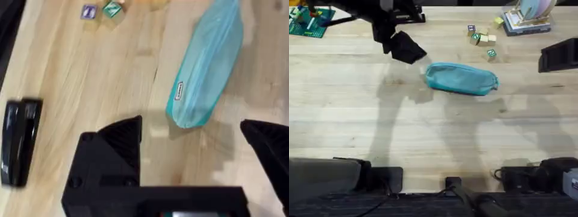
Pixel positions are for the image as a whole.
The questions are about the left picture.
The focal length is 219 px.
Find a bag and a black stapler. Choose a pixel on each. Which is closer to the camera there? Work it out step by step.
Bag: at (207, 66), depth ≈ 32.1 cm
Black stapler: at (19, 140), depth ≈ 41.3 cm
Compare the depths: 32.1 < 41.3
Answer: bag
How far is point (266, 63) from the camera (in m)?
0.402
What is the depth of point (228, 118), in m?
0.399
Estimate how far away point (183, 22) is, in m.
0.431
